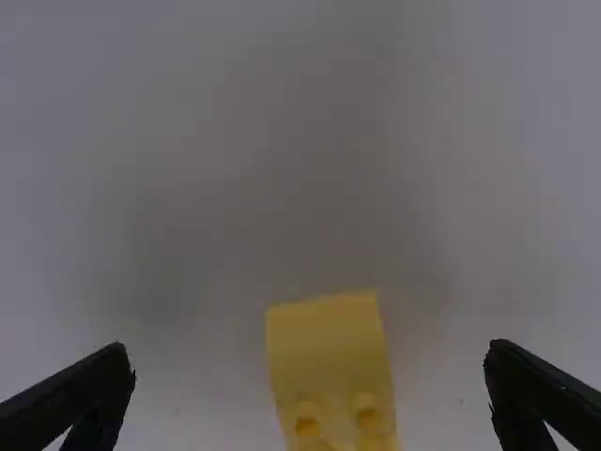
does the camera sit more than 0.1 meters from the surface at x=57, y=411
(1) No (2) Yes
1
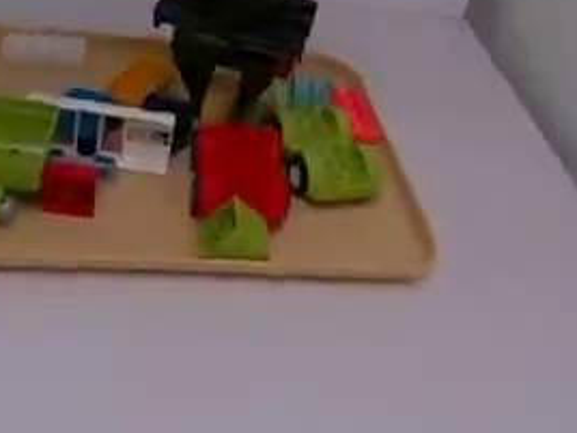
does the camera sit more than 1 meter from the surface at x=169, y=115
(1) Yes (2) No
2
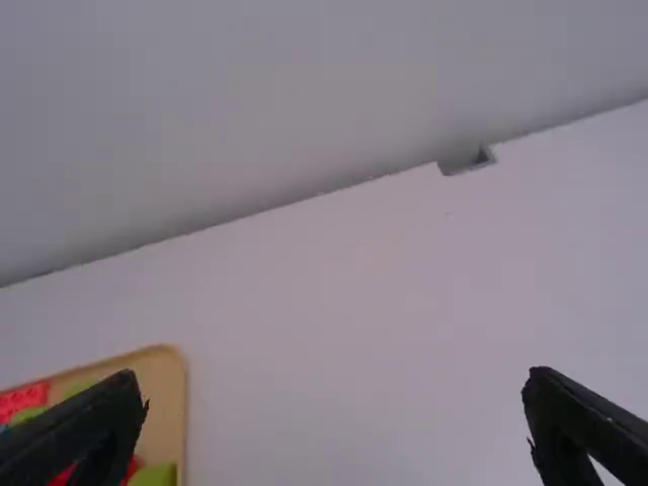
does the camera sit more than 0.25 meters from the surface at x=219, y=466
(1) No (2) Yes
2
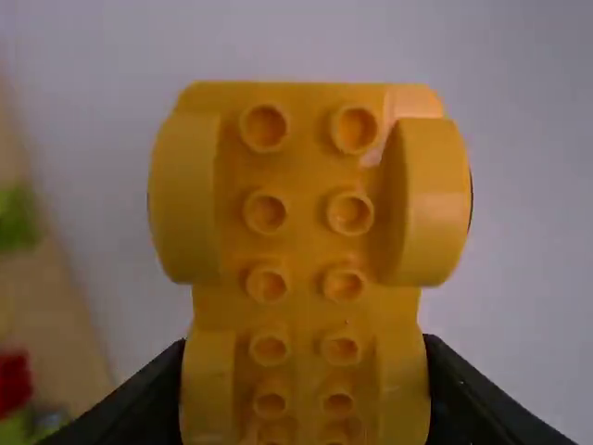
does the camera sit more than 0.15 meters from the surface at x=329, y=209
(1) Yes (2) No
2
